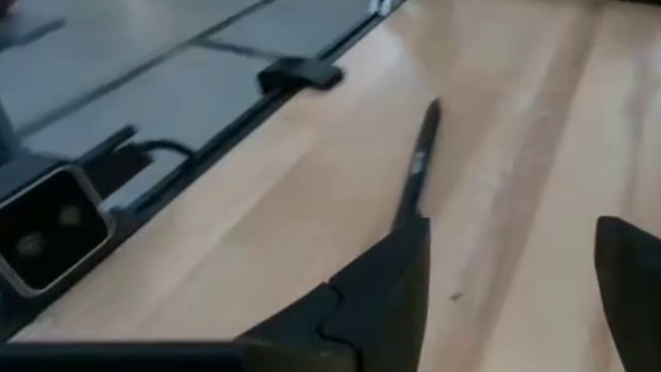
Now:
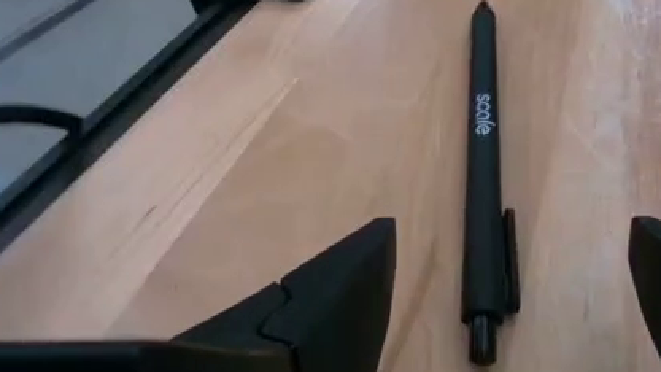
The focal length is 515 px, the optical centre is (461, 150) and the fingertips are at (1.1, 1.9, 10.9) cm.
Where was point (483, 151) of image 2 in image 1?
[412, 183]
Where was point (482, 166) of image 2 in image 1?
[409, 190]
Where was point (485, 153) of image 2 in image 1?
[413, 184]
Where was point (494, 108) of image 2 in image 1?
[426, 161]
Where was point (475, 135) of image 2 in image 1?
[410, 174]
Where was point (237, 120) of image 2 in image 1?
[281, 159]
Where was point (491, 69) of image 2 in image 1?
[430, 138]
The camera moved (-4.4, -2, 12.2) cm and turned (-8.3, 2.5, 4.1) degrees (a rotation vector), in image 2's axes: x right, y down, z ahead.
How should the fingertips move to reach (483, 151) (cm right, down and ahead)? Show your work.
In image 1: (412, 183)
Lens distortion: small
With the camera's turn undone = (412, 183) rotated by (8.3, -2.5, -4.1) degrees = (389, 113)
Shift in x = 389 - 483 = -94 px
Pixels from centre = 389 - 461 = -72 px
Depth = (focal length · move right - pixels from centre · move ahead) / shift = (515 · (-4.4) - (-72) · 12.2) / (-94) = (-2266 - (-878.4)) / (-94) = -1387.6 / (-94) = 14.8 cm
Right of the camera = (x - centre x) · depth / focal length = (483 - 461) · 14.8 / 515 = 0.6 cm
Down from the camera = (y - centre y) · depth / focal length = (151 - 150) · 14.8 / 515 = 0.0 cm
Offset = (right, down, depth) - fingertips = (0.6, 0.0, 14.8) - (1.1, 1.9, 10.9) = (-0.5, -1.9, 3.9) cm
Between the fingers? no
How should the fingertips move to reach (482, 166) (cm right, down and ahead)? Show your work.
In image 1: (409, 190)
Lens distortion: small
With the camera's turn undone = (409, 190) rotated by (8.3, -2.5, -4.1) degrees = (387, 120)
Shift in x = 387 - 482 = -95 px
Pixels from centre = 387 - 461 = -74 px
Depth = (focal length · move right - pixels from centre · move ahead) / shift = (515 · (-4.4) - (-74) · 12.2) / (-95) = (-2266 - (-902.8)) / (-95) = -1363.2 / (-95) = 14.3 cm
Right of the camera = (x - centre x) · depth / focal length = (482 - 461) · 14.3 / 515 = 0.6 cm
Down from the camera = (y - centre y) · depth / focal length = (166 - 150) · 14.3 / 515 = 0.4 cm
Offset = (right, down, depth) - fingertips = (0.6, 0.4, 14.3) - (1.1, 1.9, 10.9) = (-0.5, -1.5, 3.4) cm
Between the fingers? no
